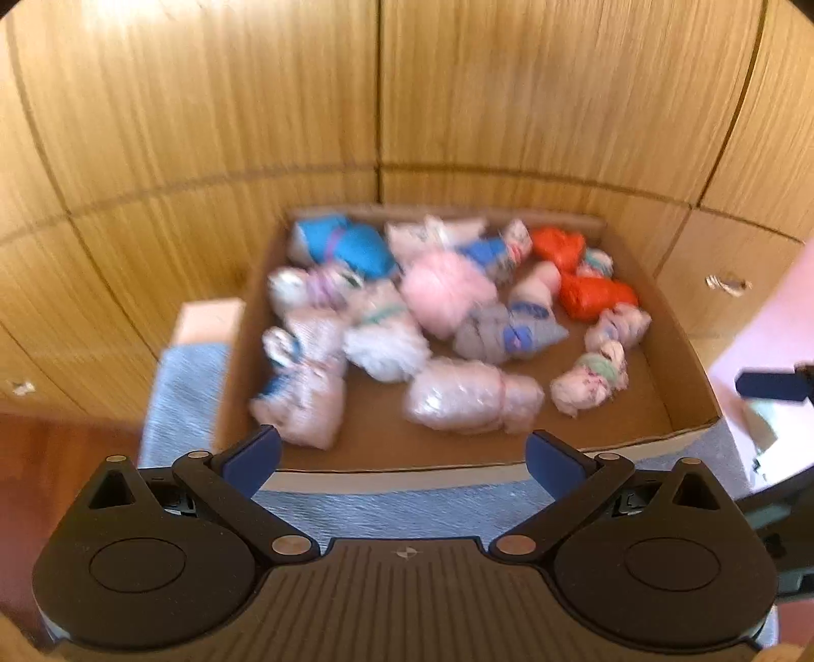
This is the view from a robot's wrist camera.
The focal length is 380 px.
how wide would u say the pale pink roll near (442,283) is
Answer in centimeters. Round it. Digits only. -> 5
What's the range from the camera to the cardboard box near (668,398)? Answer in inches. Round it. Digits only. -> 10
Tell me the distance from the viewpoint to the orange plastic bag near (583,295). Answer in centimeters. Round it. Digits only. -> 28
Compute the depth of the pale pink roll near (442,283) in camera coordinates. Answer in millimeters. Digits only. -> 247
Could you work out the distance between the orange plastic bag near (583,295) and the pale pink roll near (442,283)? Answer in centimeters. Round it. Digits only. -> 12
